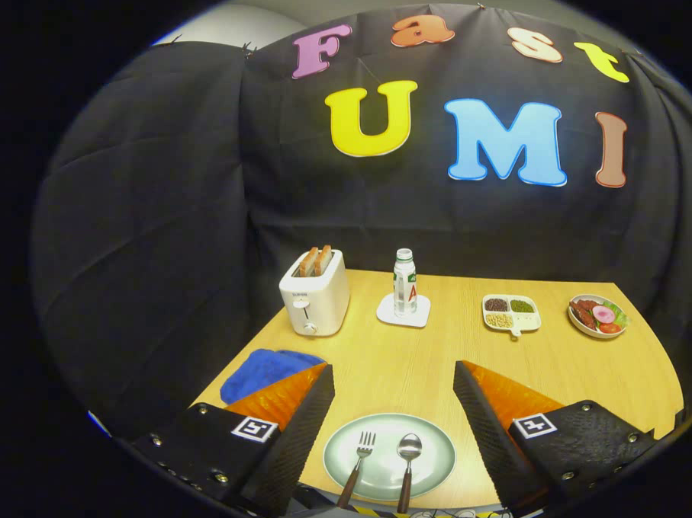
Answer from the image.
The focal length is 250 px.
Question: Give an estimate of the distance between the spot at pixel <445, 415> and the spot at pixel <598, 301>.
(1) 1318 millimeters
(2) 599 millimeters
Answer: 2

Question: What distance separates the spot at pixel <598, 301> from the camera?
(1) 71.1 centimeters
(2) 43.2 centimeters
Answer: 2

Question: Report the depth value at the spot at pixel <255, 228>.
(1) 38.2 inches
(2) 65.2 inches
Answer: 1

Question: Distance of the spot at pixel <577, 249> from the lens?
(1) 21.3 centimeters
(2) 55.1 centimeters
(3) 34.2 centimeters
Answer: 2

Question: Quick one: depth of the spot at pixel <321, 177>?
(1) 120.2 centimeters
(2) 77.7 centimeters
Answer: 2

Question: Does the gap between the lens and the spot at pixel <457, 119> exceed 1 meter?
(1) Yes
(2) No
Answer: 2

